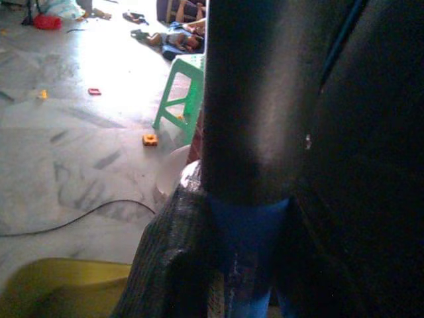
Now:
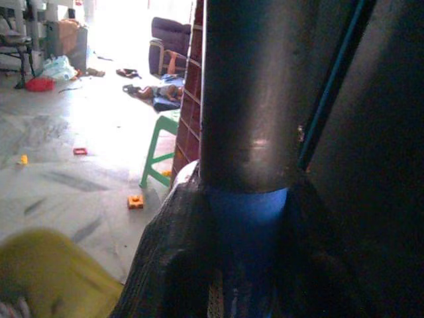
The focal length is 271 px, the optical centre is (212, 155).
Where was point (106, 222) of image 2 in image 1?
[125, 155]
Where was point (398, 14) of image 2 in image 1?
out of view
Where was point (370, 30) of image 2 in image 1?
out of view
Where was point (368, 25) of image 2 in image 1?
out of view
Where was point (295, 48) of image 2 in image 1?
on the gripper
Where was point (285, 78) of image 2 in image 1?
on the gripper
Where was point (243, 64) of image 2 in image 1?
on the gripper
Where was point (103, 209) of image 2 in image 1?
[121, 144]
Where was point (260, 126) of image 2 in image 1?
moved
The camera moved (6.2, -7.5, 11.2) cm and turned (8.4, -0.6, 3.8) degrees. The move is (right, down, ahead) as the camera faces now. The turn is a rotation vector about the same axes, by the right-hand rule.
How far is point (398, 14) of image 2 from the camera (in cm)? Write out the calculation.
In image 1: out of view, so can't triangulate
Depth: about 26.9 cm
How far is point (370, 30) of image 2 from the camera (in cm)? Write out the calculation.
In image 1: out of view, so can't triangulate
Depth: about 28.0 cm
